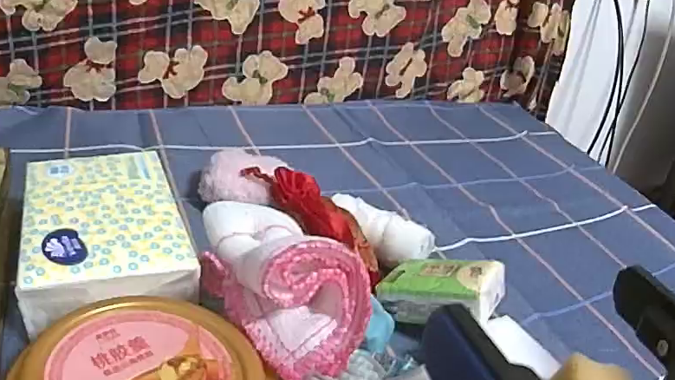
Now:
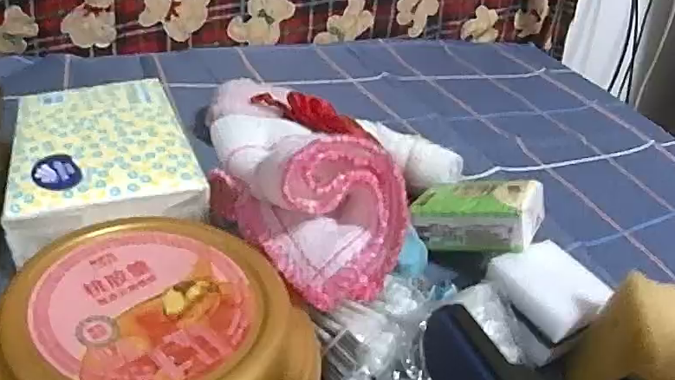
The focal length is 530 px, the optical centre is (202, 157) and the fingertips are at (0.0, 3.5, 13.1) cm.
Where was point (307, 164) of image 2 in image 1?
[285, 265]
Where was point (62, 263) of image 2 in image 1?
[72, 336]
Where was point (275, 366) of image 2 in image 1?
out of view
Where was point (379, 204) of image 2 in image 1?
[346, 299]
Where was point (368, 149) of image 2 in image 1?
[339, 250]
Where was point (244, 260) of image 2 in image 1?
[228, 340]
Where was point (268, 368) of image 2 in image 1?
out of view
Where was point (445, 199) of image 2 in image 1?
[413, 278]
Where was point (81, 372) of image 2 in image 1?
out of view
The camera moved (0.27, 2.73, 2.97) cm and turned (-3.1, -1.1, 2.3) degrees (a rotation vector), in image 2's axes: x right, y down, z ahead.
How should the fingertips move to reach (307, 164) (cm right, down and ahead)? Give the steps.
Match in image 1: (285, 265)
Lens distortion: small
Without the rotation = (285, 265) rotated by (3.1, 1.1, -2.3) degrees = (298, 232)
Shift in y = 232 - 164 = 68 px
Pixels from centre = 232 - 157 = 75 px
Depth = (focal length * move down - pixels from centre * move ahead) / shift = (530 * 2.73 - 75 * 2.97) / 68 = (1446.9 - 222.75) / 68 = 1224.15 / 68 = 18.0 cm
Right of the camera = (x - centre x) * depth / focal length = (307 - 202) * 18.0 / 530 = 3.6 cm
Down from the camera = (y - centre y) * depth / focal length = (164 - 157) * 18.0 / 530 = 0.2 cm
Offset = (right, down, depth) - fingertips = (3.6, 0.2, 18.0) - (0.0, 3.5, 13.1) = (3.6, -3.3, 4.9) cm
Between the fingers? no
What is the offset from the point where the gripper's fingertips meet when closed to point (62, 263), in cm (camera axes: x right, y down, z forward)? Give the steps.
Match in image 1: (72, 336)
Lens distortion: too large to triangulate
Depth by eye ~ 18.5 cm
Right of the camera ~ -5.1 cm
Down from the camera ~ 3.8 cm
Offset = (right, down, depth) - fingertips = (-5.1, 3.8, 18.5) - (0.0, 3.5, 13.1) = (-5.1, 0.3, 5.4) cm
Between the fingers? no
